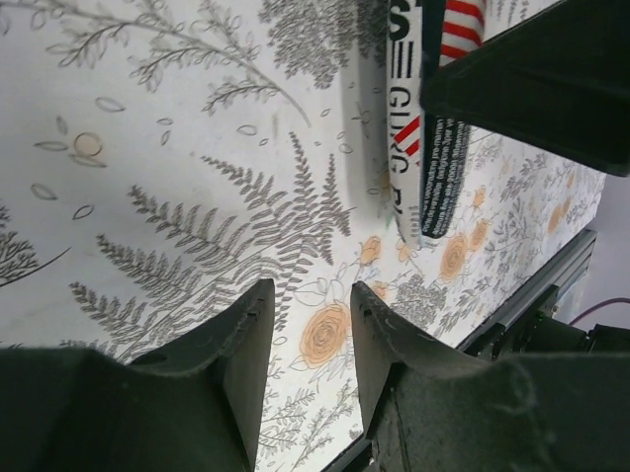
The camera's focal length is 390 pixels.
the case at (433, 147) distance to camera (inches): 6.7
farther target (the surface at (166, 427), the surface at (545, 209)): surface at (545, 209)
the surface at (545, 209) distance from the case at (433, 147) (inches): 14.1
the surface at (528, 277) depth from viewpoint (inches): 19.0
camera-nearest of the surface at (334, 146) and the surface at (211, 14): surface at (211, 14)
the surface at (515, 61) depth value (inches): 5.5
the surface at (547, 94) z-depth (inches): 5.5
